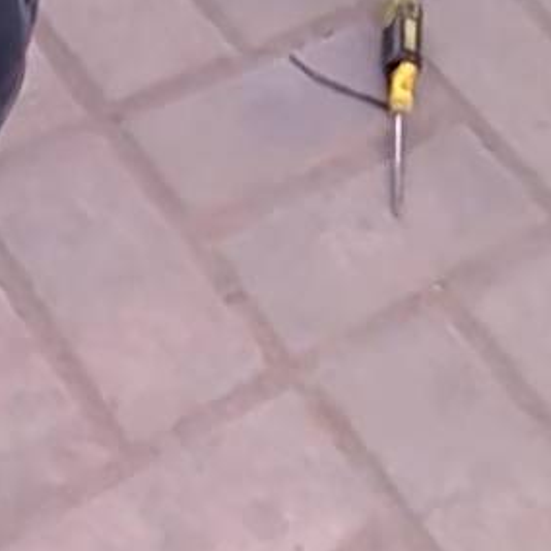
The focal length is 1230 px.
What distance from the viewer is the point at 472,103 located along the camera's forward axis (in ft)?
2.338

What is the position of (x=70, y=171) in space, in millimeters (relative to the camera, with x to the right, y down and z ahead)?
(-114, -58, 689)

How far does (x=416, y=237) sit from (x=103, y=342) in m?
0.181

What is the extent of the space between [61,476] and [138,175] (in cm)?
17.6

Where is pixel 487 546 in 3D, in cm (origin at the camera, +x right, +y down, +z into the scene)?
(10.5, 13.4, 60.2)

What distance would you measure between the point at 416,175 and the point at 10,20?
43.1cm

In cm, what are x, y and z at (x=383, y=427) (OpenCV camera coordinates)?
(5.5, 7.8, 62.3)

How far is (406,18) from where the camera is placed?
2.333ft

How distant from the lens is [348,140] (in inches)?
27.52

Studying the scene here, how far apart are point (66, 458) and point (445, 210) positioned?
0.813ft

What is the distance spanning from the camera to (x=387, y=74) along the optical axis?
71.3 centimetres

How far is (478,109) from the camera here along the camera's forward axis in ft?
2.330

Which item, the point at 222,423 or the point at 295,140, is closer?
the point at 222,423

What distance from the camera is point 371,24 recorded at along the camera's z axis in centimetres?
72.8

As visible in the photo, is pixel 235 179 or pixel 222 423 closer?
pixel 222 423

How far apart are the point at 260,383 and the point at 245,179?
120mm

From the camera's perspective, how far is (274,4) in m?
0.737

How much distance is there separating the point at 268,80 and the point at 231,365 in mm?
184

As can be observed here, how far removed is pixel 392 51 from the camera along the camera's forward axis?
71.2 cm

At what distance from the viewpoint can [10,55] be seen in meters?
0.295
